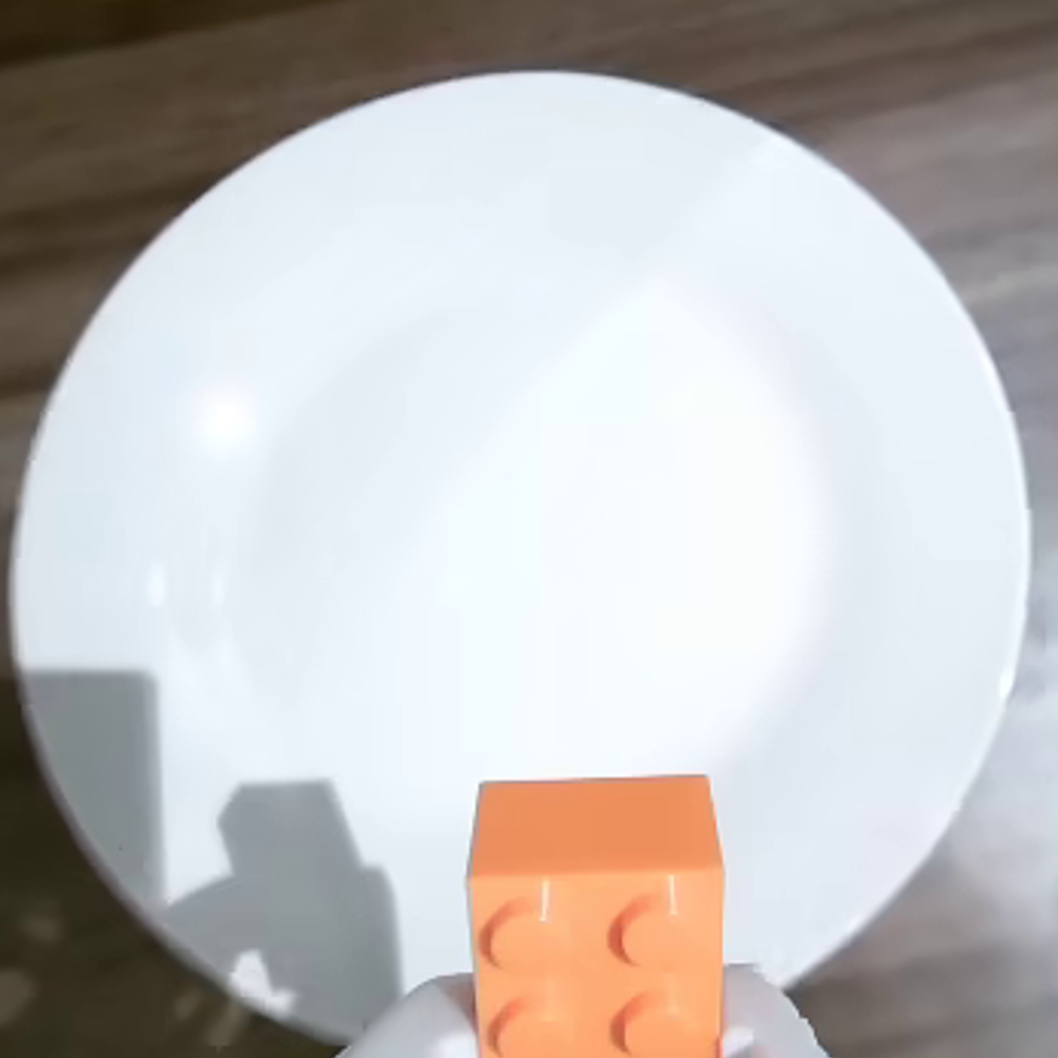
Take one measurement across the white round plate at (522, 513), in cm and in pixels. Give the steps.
True span ≈ 17.7 cm
Opposite edges: (11, 608), (1021, 481)
Span in pixels = √((1021 - 11)² + (608 - 481)²) = 1018 px
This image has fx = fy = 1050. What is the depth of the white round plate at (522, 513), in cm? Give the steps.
Depth = focal length · true span / span in pixels = 1050 · 17.7 / 1018 = 18.3 cm
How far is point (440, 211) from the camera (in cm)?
20.1
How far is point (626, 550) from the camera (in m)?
0.20
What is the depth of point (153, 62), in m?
0.23
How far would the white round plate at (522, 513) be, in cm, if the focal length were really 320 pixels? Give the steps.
Depth = focal length · true span / span in pixels = 320 · 17.7 / 1018 = 5.6 cm
